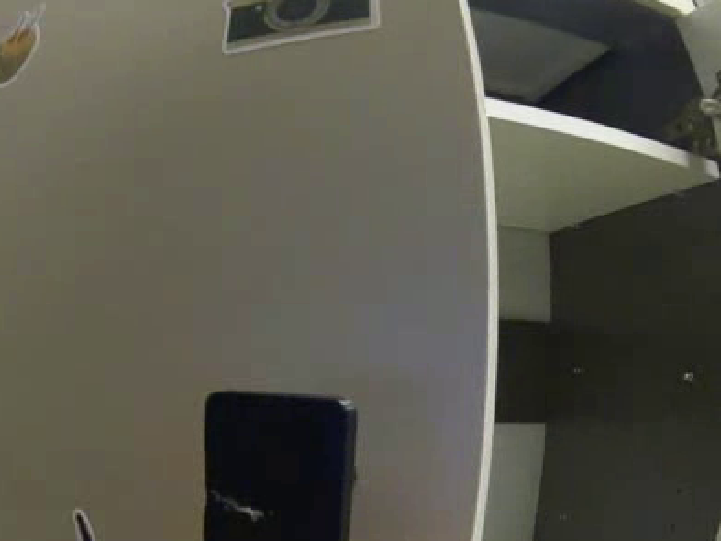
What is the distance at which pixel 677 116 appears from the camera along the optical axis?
187 millimetres

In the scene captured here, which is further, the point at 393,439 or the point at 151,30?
the point at 151,30

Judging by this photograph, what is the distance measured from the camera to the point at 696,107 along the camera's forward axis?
0.183 m

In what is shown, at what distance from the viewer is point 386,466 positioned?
11.0cm

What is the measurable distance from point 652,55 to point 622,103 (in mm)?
28

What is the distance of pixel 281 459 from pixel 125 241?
0.070 metres

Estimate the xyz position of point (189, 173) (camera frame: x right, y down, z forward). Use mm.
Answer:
(-38, -27, 131)

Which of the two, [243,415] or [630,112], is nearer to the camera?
[243,415]

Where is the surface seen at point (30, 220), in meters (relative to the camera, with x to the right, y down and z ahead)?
(-0.080, -0.018, 0.130)

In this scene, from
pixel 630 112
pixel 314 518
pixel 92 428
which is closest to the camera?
pixel 314 518

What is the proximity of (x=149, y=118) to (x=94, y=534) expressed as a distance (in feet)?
0.382

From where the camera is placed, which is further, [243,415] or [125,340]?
[125,340]

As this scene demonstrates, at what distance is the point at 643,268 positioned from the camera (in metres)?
0.215

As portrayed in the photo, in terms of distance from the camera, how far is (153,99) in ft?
0.449

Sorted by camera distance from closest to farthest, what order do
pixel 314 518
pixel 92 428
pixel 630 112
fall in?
pixel 314 518
pixel 92 428
pixel 630 112

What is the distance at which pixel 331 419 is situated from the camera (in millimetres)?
94

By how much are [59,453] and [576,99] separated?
24.4 centimetres

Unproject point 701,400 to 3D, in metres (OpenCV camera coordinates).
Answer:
(0.121, 0.041, 0.176)

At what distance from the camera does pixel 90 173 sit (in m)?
0.133

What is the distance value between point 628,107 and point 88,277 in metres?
0.201

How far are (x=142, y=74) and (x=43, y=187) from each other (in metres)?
0.042

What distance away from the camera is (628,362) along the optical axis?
21.8 cm

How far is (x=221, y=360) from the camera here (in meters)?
0.121
